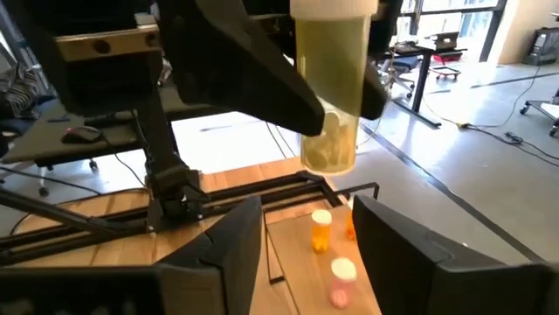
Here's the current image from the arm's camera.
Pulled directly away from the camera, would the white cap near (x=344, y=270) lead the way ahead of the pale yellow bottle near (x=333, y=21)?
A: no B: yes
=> B
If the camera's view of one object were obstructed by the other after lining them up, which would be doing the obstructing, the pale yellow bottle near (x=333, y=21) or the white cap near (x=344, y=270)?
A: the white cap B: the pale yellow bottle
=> B
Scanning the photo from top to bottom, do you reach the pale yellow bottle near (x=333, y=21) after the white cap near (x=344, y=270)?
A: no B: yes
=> A
